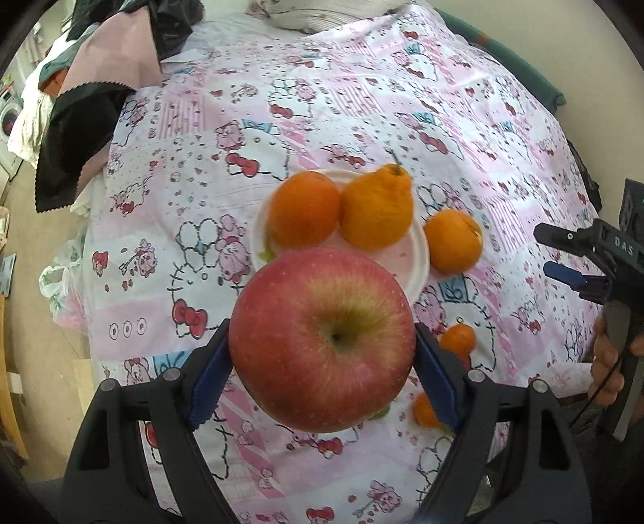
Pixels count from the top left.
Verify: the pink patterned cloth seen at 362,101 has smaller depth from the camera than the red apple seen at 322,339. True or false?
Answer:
False
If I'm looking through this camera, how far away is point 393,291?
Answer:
99 mm
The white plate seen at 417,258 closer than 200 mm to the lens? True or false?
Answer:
False
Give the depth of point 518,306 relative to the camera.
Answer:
277 mm
